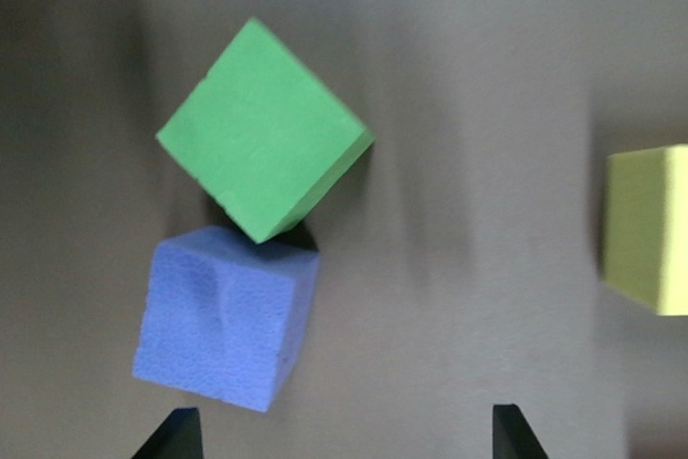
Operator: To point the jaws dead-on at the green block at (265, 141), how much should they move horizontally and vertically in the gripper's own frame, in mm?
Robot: left: 32 millimeters / up: 91 millimeters
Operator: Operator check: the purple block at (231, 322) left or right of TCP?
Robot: left
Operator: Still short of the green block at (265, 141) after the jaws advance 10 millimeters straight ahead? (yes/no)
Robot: yes
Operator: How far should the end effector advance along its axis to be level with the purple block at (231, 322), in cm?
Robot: 3.4 centimeters
